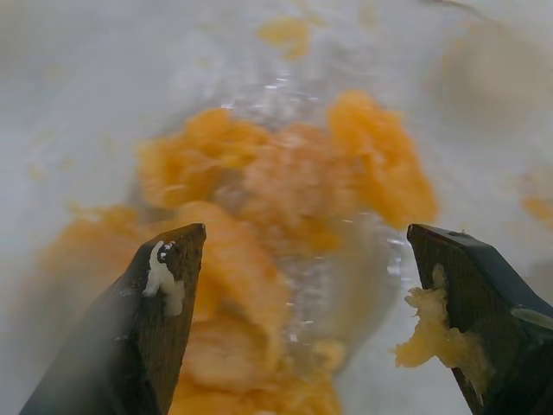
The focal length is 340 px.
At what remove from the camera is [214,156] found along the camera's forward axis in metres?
0.15

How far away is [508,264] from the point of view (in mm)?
68

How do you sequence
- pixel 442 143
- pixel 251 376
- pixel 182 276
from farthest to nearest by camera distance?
pixel 442 143
pixel 251 376
pixel 182 276

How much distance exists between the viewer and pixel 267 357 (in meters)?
0.13

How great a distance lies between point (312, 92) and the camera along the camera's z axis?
17.7 centimetres

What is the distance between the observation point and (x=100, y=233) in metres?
0.15

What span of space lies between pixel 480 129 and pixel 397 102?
0.152ft

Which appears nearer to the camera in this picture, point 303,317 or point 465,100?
point 303,317

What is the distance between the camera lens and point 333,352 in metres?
0.14

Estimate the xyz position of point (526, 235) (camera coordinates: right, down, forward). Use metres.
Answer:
(0.127, 0.013, 0.169)

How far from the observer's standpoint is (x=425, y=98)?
0.18 m

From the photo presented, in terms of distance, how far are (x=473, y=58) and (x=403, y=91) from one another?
4.7 cm

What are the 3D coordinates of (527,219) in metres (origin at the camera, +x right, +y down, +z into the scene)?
(0.128, 0.005, 0.171)

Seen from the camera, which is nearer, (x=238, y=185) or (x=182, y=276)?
(x=182, y=276)

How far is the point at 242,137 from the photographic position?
0.15m

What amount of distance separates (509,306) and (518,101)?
0.558ft

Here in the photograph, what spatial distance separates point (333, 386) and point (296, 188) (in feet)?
0.29

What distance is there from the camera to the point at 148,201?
149 mm

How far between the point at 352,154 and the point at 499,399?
0.11 m

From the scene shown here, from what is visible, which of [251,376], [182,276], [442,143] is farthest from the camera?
[442,143]

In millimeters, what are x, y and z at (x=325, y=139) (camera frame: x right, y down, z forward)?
(23, -31, 154)

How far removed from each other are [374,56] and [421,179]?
80 mm

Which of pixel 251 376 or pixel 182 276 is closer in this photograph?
pixel 182 276
